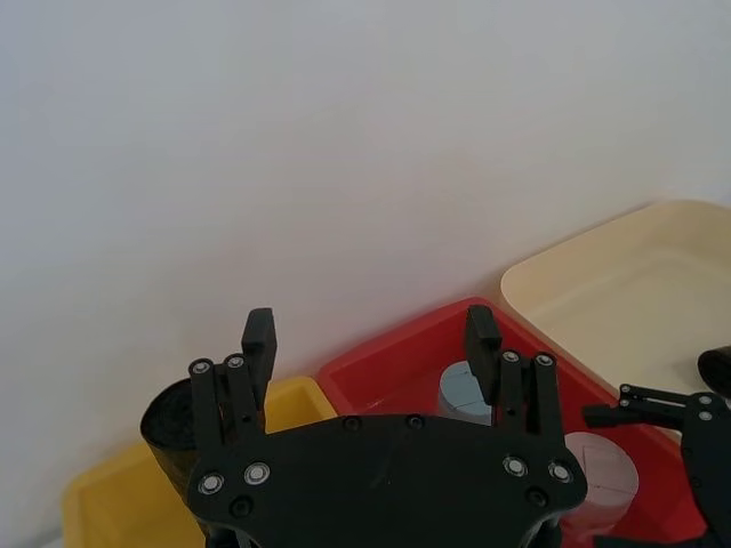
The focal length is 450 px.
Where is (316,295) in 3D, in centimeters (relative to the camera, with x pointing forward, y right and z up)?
(36.2, -3.8, -1.5)

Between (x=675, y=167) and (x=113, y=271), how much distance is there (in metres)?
0.645

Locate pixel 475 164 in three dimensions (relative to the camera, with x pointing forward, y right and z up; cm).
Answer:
(38.7, 9.6, 9.6)

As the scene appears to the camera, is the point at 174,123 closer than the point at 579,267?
Yes

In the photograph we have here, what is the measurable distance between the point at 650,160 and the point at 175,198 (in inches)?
21.02

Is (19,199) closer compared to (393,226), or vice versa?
(19,199)

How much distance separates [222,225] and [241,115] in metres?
0.070

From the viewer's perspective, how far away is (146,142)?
24.4 cm

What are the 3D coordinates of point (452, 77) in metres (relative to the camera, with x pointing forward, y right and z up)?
(0.331, 0.065, 0.147)

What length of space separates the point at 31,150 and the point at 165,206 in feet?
0.224

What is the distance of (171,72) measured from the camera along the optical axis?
23.5 cm

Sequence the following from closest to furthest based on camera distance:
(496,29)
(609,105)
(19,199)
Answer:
(19,199)
(496,29)
(609,105)

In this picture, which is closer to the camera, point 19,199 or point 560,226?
point 19,199

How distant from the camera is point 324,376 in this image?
380mm

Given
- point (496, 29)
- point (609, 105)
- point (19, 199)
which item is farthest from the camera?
point (609, 105)

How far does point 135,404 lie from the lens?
31.9cm

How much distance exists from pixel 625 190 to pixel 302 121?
0.432 meters

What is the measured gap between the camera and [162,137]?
24.7 cm

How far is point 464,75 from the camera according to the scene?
1.101 ft

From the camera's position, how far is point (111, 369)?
0.297m

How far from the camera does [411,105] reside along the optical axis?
0.324m

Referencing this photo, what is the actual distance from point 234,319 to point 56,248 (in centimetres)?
12.2

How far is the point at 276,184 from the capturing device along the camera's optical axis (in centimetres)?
29.7
